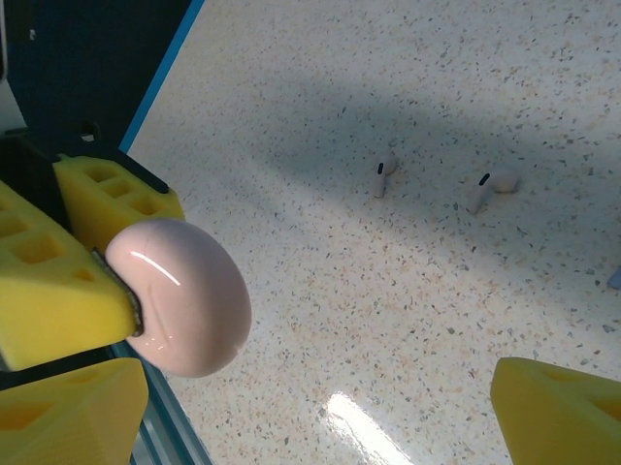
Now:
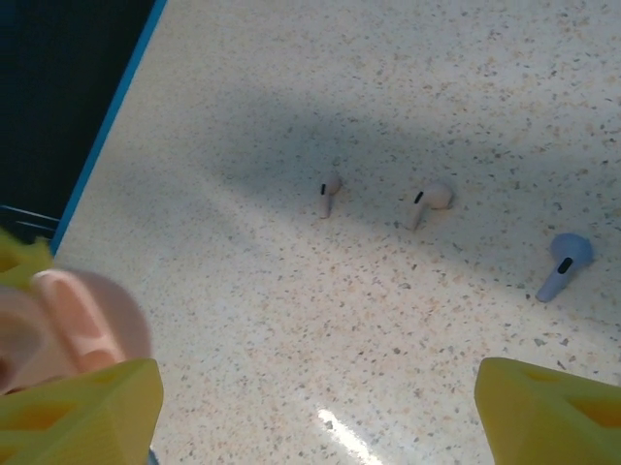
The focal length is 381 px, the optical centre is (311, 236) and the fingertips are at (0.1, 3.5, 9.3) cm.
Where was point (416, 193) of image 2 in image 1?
[481, 175]
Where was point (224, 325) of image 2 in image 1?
[267, 299]
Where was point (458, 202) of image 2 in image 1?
[524, 187]
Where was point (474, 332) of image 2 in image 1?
[537, 316]
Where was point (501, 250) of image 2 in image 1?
[569, 235]
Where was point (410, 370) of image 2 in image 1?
[465, 350]
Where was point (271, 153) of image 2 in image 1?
[322, 132]
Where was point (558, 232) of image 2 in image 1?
out of view
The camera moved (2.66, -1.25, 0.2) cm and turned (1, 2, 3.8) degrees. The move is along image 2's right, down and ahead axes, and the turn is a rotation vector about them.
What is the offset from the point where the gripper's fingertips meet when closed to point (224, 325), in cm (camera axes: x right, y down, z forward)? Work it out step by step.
In image 1: (267, 299)
Lens distortion: small
Without the rotation = (267, 299) rotated by (-1, -2, -3.8) degrees = (258, 309)
Parallax in x = 258 − 224 = 34 px
Pixels from centre = 258 − 311 = -53 px
Depth = (focal length × move right − pixels from centre × move ahead) / parallax = (381 × 2.66 − (-53) × 0.2) / 34 = (1013.46 − (-10.6)) / 34 = 1024.06 / 34 = 30.1 cm
Right of the camera = (x − centre x) × depth / focal length = (224 − 311) × 30.1 / 381 = -6.9 cm
Down from the camera = (y − centre y) × depth / focal length = (325 − 236) × 30.1 / 381 = 7.0 cm
Offset = (right, down, depth) − fingertips = (-6.9, 7.0, 30.1) − (0.1, 3.5, 9.3) = (-7.0, 3.5, 20.8) cm
Between the fingers? no
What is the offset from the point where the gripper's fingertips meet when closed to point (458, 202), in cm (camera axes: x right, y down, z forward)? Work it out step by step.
In image 1: (524, 187)
Lens distortion: small
Without the rotation = (524, 187) rotated by (-1, -2, -3.8) degrees = (503, 181)
Parallax in x = 503 − 458 = 45 px
Pixels from centre = 503 − 311 = 192 px
Depth = (focal length × move right − pixels from centre × move ahead) / parallax = (381 × 2.66 − 192 × 0.2) / 45 = (1013.46 − 38.4) / 45 = 975.06 / 45 = 21.7 cm
Right of the camera = (x − centre x) × depth / focal length = (458 − 311) × 21.7 / 381 = 8.4 cm
Down from the camera = (y − centre y) × depth / focal length = (202 − 236) × 21.7 / 381 = -1.9 cm
Offset = (right, down, depth) − fingertips = (8.4, -1.9, 21.7) − (0.1, 3.5, 9.3) = (8.3, -5.4, 12.4) cm
Between the fingers? no
